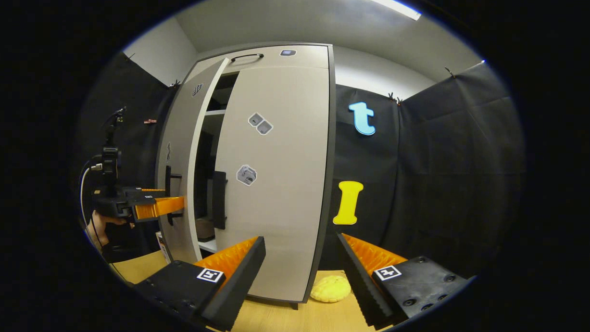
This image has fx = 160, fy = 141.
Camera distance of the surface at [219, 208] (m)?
around 0.296 m
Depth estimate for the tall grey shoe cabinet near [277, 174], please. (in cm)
around 31.9 cm
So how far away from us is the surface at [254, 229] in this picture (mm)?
around 312 mm
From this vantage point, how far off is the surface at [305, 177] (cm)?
around 31.5 cm
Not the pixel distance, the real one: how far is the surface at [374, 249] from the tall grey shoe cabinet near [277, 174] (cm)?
around 25.3 cm
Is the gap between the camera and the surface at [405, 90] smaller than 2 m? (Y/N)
Y
